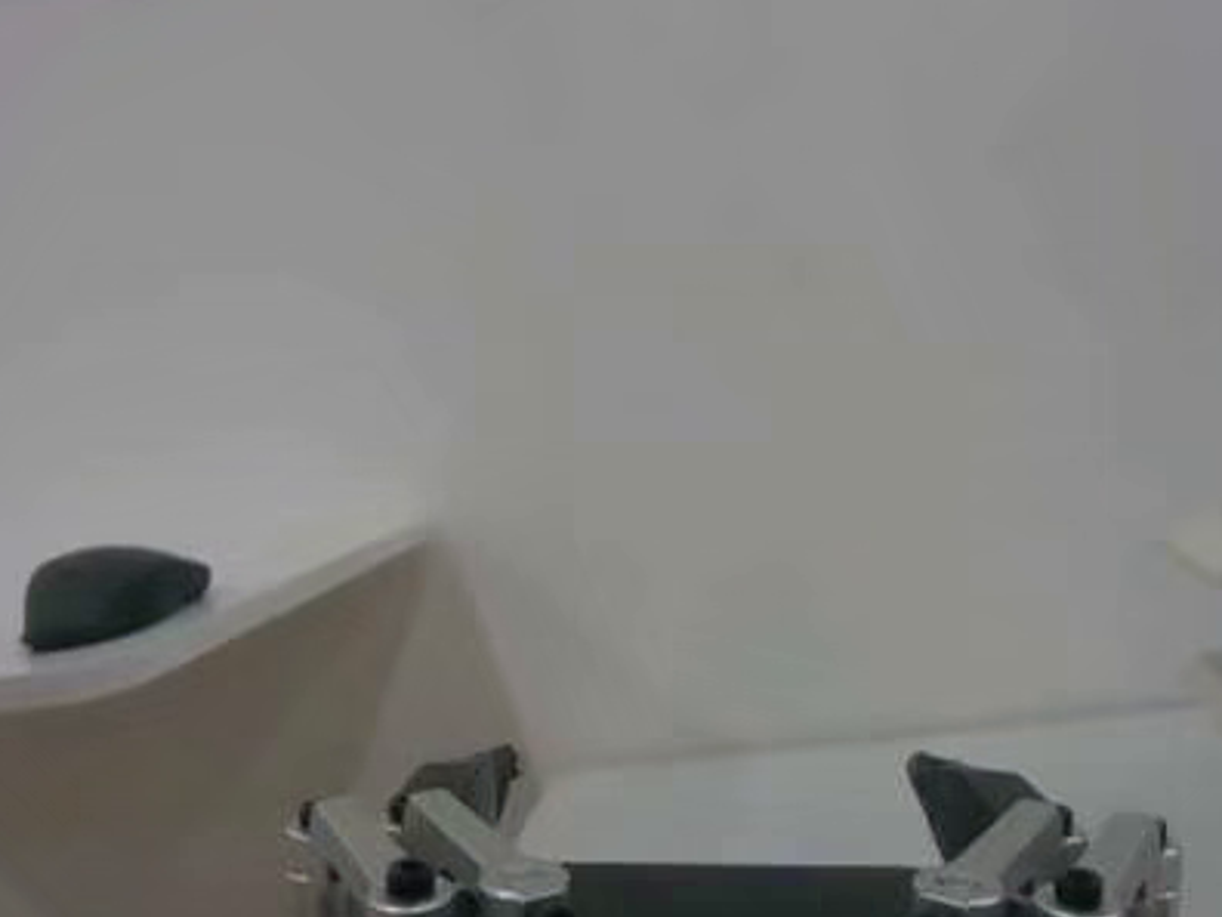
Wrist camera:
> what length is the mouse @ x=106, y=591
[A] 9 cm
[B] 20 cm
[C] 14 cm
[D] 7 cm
[A] 9 cm
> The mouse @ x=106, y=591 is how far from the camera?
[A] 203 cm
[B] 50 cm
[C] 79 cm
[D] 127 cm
[B] 50 cm
